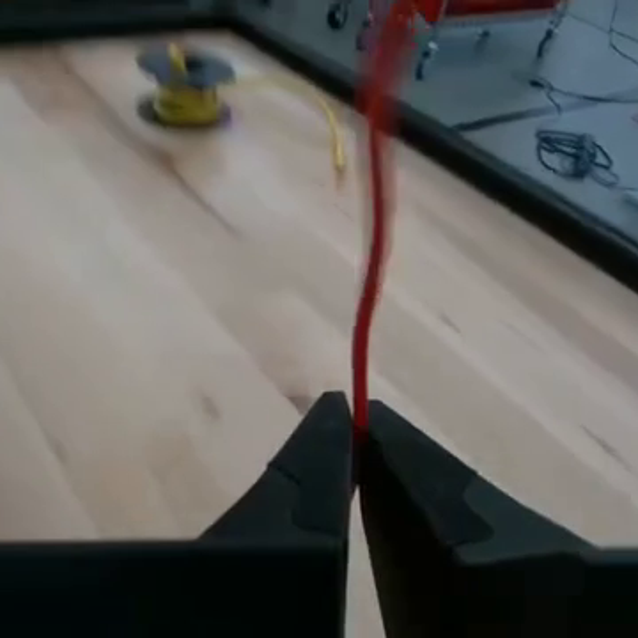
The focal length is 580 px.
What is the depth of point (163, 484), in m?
0.200
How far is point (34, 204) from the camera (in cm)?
30.8
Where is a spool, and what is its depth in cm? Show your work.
Pixel: (185, 105)
Endpoints: (186, 50), (186, 128)
Apparent size = 128 - 50 = 78 px
Real size ≈ 5.7 cm
Distance from the camera = focal length · real size / apparent size = 580 · 5.7 / 78 = 42.4 cm
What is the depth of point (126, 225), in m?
0.306
